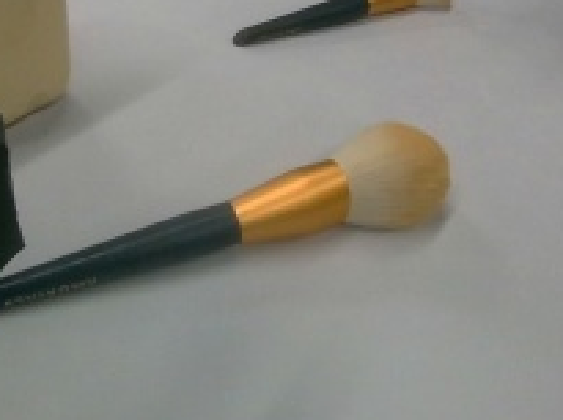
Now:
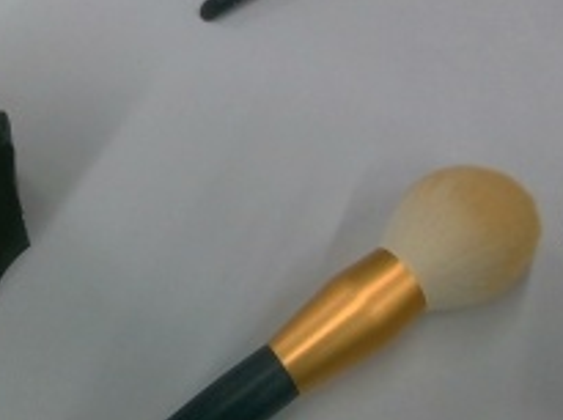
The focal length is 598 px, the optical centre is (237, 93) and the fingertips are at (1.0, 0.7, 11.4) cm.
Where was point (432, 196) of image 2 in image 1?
[372, 134]
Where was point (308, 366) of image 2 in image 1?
[253, 219]
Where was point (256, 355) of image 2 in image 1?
[216, 206]
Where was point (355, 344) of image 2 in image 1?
[290, 214]
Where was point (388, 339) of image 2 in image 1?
[319, 231]
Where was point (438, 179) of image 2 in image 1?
[379, 127]
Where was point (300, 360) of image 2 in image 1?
[248, 213]
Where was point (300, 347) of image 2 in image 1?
[250, 203]
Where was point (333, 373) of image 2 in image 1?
[270, 240]
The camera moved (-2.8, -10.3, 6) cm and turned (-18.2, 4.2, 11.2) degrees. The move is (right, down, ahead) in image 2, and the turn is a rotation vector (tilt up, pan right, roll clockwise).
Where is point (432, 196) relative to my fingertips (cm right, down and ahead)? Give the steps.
In image 1: (372, 134)
Lens distortion: small
With the camera's turn undone = (372, 134) rotated by (18.2, -4.2, -11.2) degrees = (317, -81)
Shift in y = -81 − 196 = -277 px
Pixels from centre = -81 − 93 = -174 px
Depth = (focal length × move down − pixels from centre × move ahead) ÷ shift = (598 × (-10.3) − (-174) × 6) ÷ (-277) = (-6159.4 − (-1044)) ÷ (-277) = -5115.4 ÷ (-277) = 18.5 cm
Right of the camera = (x − centre x) × depth ÷ focal length = (432 − 237) × 18.5 ÷ 598 = 6.0 cm
Down from the camera = (y − centre y) × depth ÷ focal length = (196 − 93) × 18.5 ÷ 598 = 3.2 cm
From the fingertips = (right, down, depth) − fingertips = (6.0, 3.2, 18.5) − (1.0, 0.7, 11.4) = (5.0, 2.5, 7.1) cm
Between the fingers? no
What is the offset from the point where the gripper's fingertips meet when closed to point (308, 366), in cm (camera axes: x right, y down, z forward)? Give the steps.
In image 1: (253, 219)
Lens distortion: small
With the camera's turn undone = (253, 219) rotated by (18.2, -4.2, -11.2) degrees = (214, 27)
Shift in y = 27 − 366 = -339 px
Pixels from centre = 27 − 93 = -66 px
Depth = (focal length × move down − pixels from centre × move ahead) ÷ shift = (598 × (-10.3) − (-66) × 6) ÷ (-339) = (-6159.4 − (-396)) ÷ (-339) = -5763.4 ÷ (-339) = 17.0 cm
Right of the camera = (x − centre x) × depth ÷ focal length = (308 − 237) × 17.0 ÷ 598 = 2.0 cm
Down from the camera = (y − centre y) × depth ÷ focal length = (366 − 93) × 17.0 ÷ 598 = 7.8 cm
From the fingertips = (right, down, depth) − fingertips = (2.0, 7.8, 17.0) − (1.0, 0.7, 11.4) = (1.0, 7.1, 5.6) cm
Between the fingers? no
